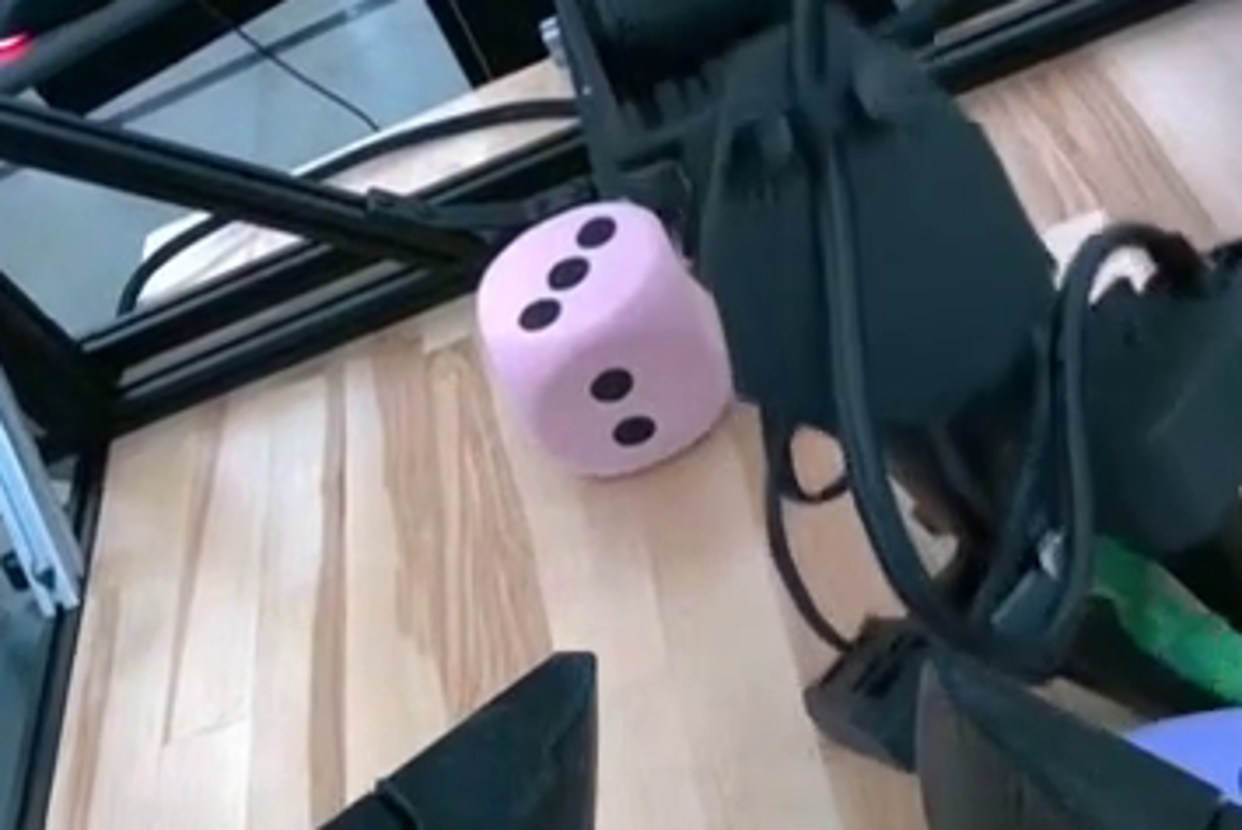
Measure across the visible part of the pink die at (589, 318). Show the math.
Actual size ~ 10.3 cm
Endpoints: (542, 223), (659, 458)
Size in the image = sqrt((659 - 542)**2 + (458 - 223)**2) = 263 px
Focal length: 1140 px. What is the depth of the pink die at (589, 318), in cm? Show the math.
Depth = focal length * actual size / size in the image = 1140 * 10.3 / 263 = 44.6 cm
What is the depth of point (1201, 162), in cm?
46.7
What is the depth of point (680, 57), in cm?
26.9
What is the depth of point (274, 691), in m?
0.470
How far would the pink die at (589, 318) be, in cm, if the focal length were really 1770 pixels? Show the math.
Depth = focal length * actual size / size in the image = 1770 * 10.3 / 263 = 69.3 cm
